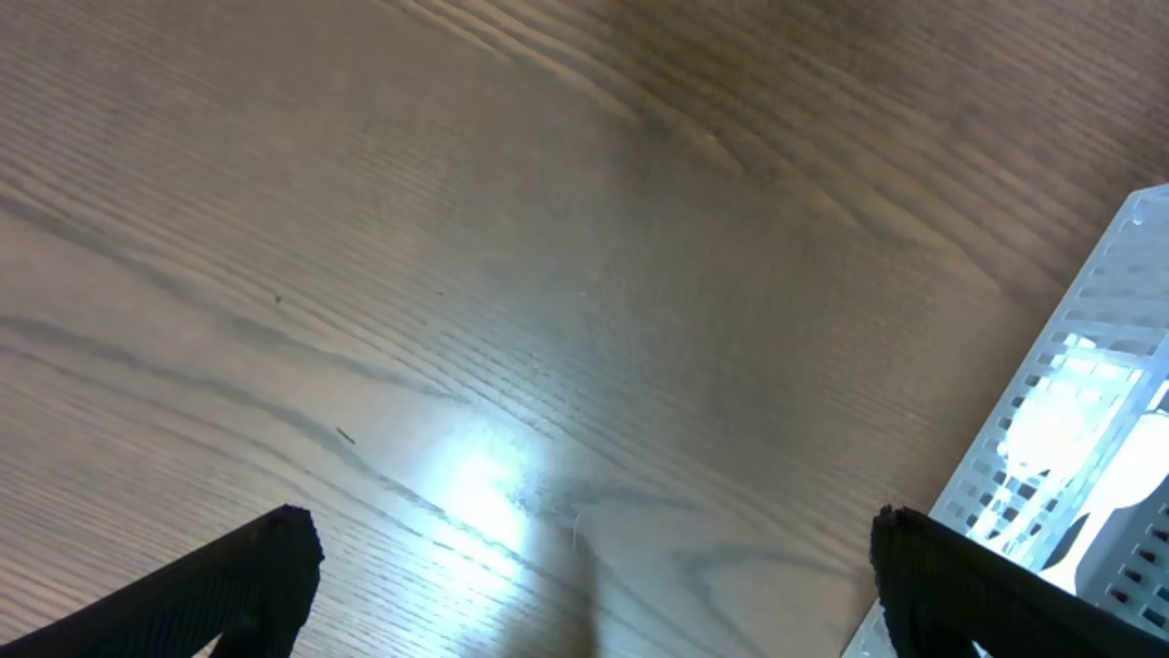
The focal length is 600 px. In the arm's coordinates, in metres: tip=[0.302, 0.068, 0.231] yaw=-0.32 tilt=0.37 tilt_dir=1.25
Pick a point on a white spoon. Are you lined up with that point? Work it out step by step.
White spoon: at (1129, 481)
Going straight down, the gripper lands at: (587, 352)
Error right in the image ≈ 0.301 m
Error up in the image ≈ -0.066 m
Image right, in the arm's axes = (cos(yaw), sin(yaw)) = (cos(-0.32), sin(-0.32)) = (0.949, -0.315)
Image up, in the arm's axes = (-sin(yaw), cos(yaw)) = (0.315, 0.949)
Move = error right × image right + error up × image up = 0.301 × (0.949, -0.315) + (-0.066) × (0.315, 0.949) = (0.265, -0.157) m
Target = tip + move = (0.302, 0.068) + (0.265, -0.157) = (0.567, -0.089) m
Distance to move = √(0.265² + (-0.157)²) = 0.308 m
Lined up (within 0.02 m)? 0.308 ≥ 0.02, so no
